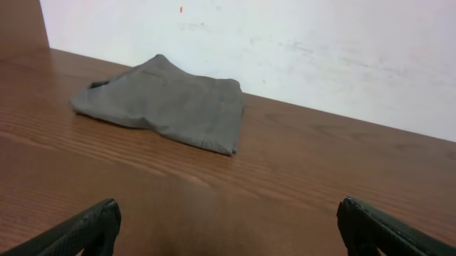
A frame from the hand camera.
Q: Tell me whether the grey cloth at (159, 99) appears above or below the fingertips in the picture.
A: Above
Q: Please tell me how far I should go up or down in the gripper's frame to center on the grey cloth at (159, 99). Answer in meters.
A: Down by 0.068 metres
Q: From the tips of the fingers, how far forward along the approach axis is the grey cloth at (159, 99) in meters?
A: 0.339 metres
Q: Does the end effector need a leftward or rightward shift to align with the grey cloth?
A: Left
